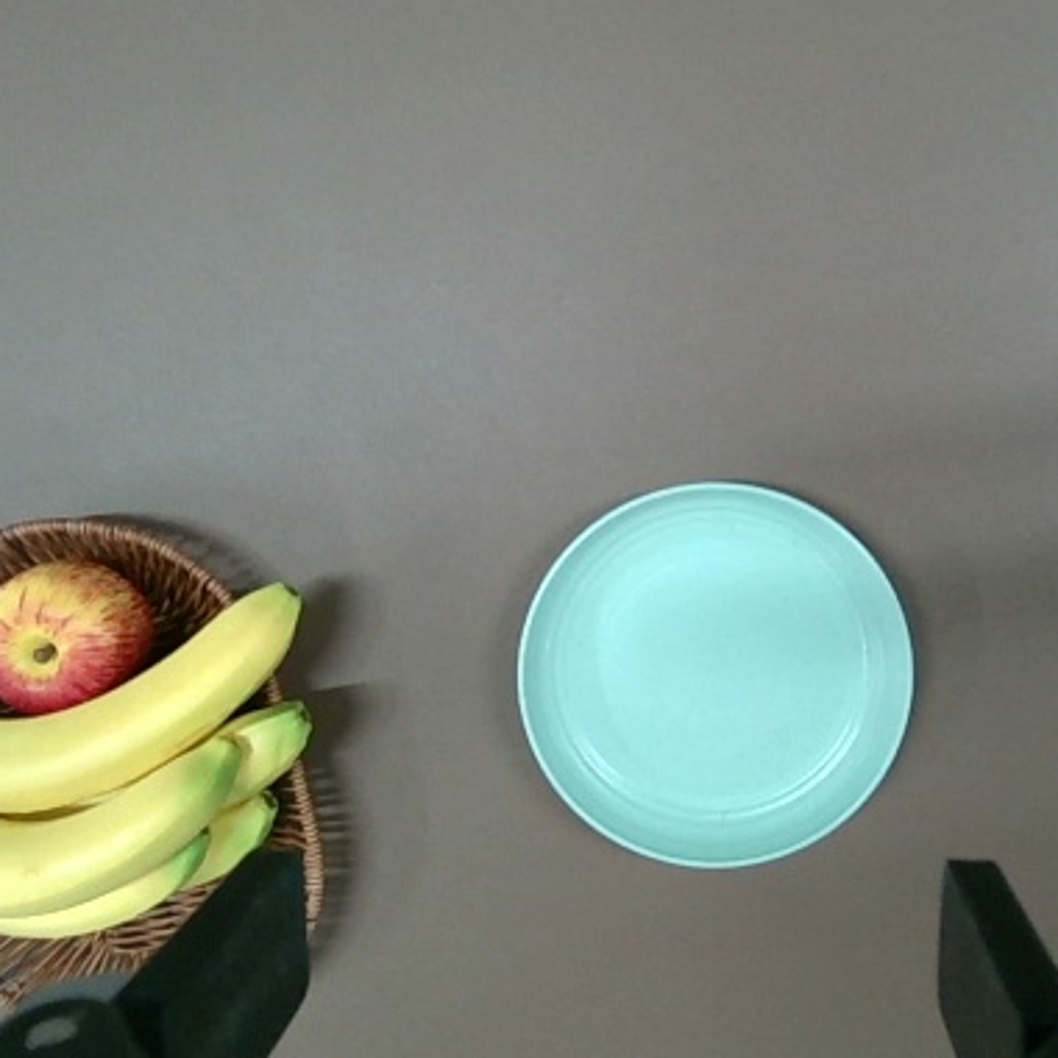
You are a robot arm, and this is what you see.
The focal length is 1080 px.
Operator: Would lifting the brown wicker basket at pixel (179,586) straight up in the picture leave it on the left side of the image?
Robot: yes
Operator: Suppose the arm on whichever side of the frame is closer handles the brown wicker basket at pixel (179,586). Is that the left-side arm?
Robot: yes
